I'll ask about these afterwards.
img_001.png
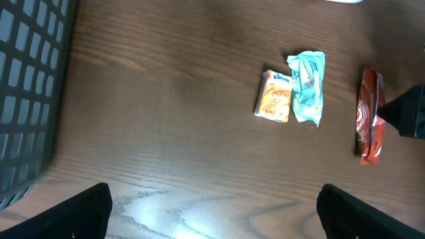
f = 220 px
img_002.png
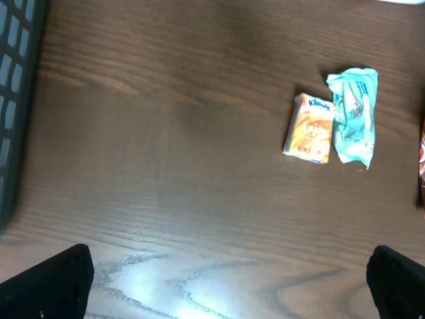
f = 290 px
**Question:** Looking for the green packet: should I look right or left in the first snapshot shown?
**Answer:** Right.

